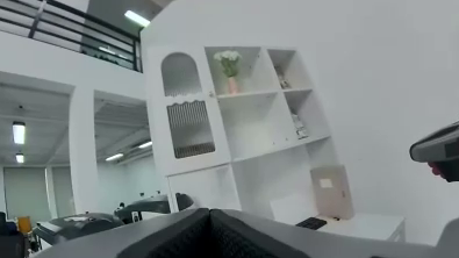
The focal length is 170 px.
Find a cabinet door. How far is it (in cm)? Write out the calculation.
Position in the image: (191, 129)
Edges: (149, 113), (216, 100)
Size in the image = sqrt((216 - 149)^2 + (113 - 100)^2) = 68 px
Physical size ≈ 31.8 cm
Depth = focal length * physical size / size in the image = 170 * 31.8 / 68 = 79.5 cm
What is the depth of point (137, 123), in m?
3.539
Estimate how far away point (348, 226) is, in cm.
70.2
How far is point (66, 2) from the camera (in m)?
1.947
